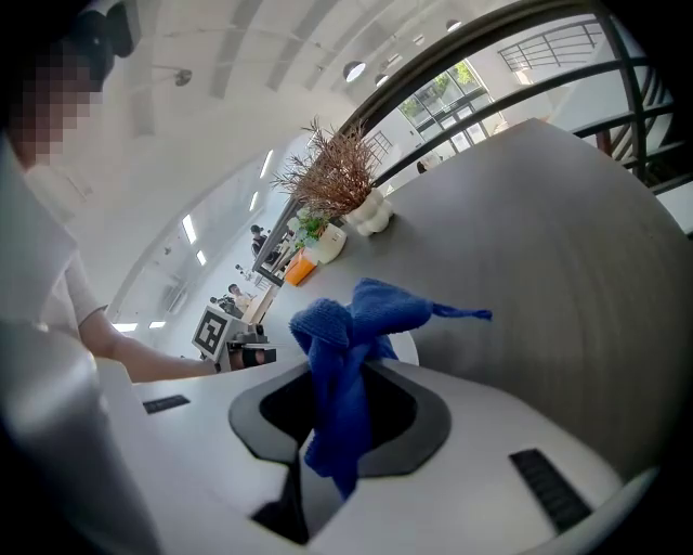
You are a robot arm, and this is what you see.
### How far off is the spot at x=475, y=278 from whoever took this picture (centimeters)?
15.8

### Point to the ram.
Can't see any ram

### What distance is the cloth from the camera at (centimeters)?
8.6

### Need depth of the spot at x=480, y=247 from the camera. In centimeters, please.
17.1

